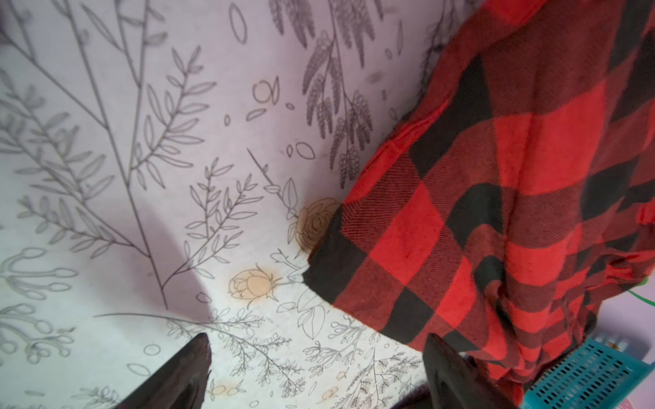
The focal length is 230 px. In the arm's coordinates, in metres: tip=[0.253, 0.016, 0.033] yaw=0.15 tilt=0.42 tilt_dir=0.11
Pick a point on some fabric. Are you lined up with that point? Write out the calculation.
Fabric: at (492, 225)
Going straight down, the gripper lands at: (295, 295)
Error right in the image ≈ 0.108 m
Error up in the image ≈ 0.024 m
Image right, in the arm's axes = (cos(yaw), sin(yaw)) = (cos(0.15), sin(0.15)) = (0.989, 0.149)
Image up, in the arm's axes = (-sin(yaw), cos(yaw)) = (-0.149, 0.989)
Move = error right · image right + error up · image up = 0.108 · (0.989, 0.149) + 0.024 · (-0.149, 0.989) = (0.103, 0.040) m
Goal = tip + move = (0.253, 0.016) + (0.103, 0.040) = (0.356, 0.056) m
Distance to move = √(0.103² + 0.040²) = 0.110 m
Lined up (within 0.02 m)? 0.110 ≥ 0.02, so no
